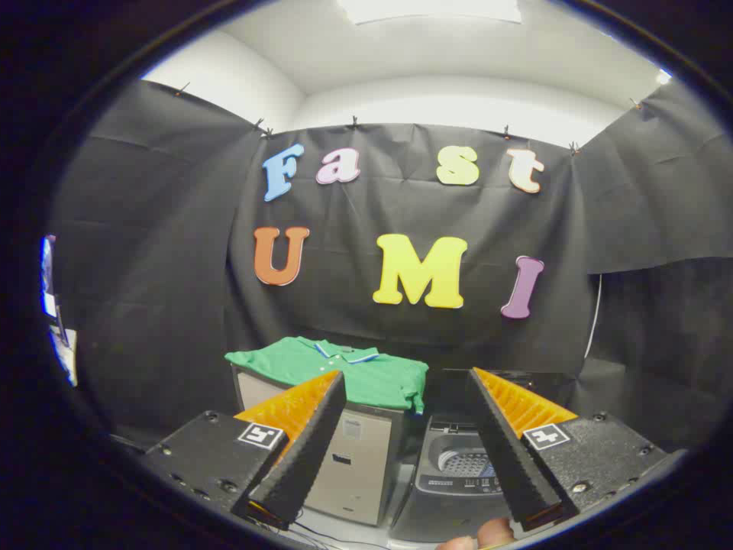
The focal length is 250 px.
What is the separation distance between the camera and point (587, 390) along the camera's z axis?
0.548m

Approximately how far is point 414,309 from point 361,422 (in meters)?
0.634

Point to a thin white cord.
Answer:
[594,321]

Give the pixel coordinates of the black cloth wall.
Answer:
(144, 267)

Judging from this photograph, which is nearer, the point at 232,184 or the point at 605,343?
the point at 605,343

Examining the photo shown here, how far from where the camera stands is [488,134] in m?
0.881

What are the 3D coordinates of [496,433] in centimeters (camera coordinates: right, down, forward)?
(5.0, 7.7, 7.1)

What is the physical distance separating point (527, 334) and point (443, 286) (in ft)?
1.380

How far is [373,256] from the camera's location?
0.985 metres

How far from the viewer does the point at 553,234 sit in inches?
30.71

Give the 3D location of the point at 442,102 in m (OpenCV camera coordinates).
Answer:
(0.371, -1.156, 1.025)

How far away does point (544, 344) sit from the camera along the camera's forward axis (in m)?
0.758

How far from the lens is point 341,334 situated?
1.015 m

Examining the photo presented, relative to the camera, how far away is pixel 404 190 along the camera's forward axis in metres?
0.966

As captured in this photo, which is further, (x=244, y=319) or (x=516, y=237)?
(x=244, y=319)

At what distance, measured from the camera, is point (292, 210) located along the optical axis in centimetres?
110.9

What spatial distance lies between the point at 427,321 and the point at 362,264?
1.211 ft

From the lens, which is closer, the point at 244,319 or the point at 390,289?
the point at 390,289

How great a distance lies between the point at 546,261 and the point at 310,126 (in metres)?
1.541
